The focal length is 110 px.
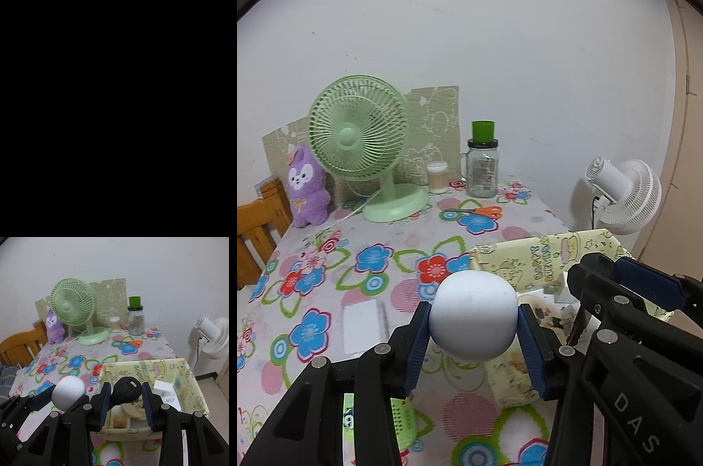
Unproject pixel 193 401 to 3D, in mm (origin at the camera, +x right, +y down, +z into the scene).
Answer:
(150, 94, 159)

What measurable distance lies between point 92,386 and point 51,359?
0.306 m

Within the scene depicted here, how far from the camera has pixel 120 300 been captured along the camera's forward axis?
579 millimetres

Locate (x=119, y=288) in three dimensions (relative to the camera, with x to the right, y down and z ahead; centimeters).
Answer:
(2.2, -34.5, 53.7)

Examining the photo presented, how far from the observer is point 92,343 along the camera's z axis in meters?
0.529

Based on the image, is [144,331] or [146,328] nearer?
[144,331]

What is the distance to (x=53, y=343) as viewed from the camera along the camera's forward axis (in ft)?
2.039

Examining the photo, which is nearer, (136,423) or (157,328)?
(136,423)

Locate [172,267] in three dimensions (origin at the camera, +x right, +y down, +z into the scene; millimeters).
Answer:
(304, -477, 430)

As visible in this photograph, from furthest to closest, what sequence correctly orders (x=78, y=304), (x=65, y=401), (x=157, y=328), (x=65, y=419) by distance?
(x=157, y=328), (x=78, y=304), (x=65, y=401), (x=65, y=419)

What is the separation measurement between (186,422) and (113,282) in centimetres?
63.1

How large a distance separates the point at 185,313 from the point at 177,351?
1.005ft

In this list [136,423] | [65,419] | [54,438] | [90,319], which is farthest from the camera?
[90,319]

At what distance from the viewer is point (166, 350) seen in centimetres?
41.2

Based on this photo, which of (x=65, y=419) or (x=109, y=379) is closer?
(x=65, y=419)

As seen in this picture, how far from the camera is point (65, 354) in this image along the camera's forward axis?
0.498 meters

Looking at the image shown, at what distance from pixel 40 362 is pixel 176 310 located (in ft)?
2.724

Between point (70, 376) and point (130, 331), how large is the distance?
43.6cm

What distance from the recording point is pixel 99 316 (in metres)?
0.636

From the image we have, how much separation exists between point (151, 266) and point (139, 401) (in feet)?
2.055

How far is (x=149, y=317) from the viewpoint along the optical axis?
62.8cm

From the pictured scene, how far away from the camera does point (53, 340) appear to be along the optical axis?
0.600 metres

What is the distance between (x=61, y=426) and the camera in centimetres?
6.3
